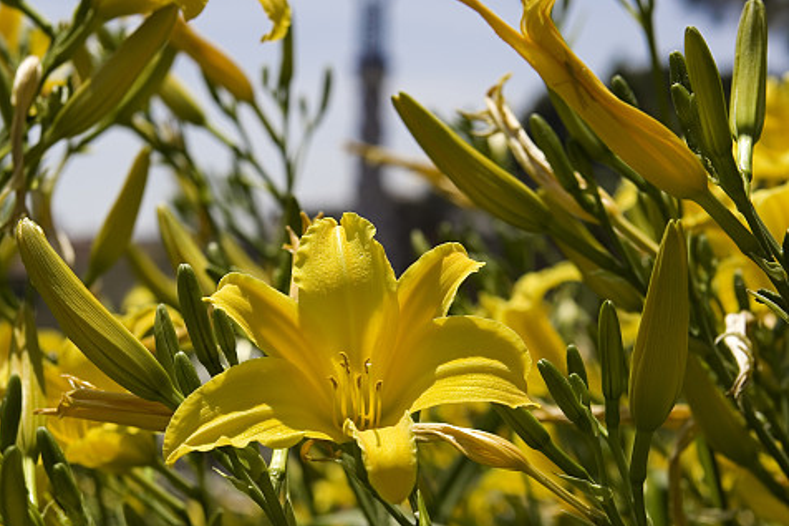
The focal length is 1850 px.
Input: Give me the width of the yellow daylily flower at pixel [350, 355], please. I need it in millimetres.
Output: Roughly 93 mm
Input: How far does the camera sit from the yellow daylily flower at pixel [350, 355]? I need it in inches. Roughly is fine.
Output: Roughly 20 in
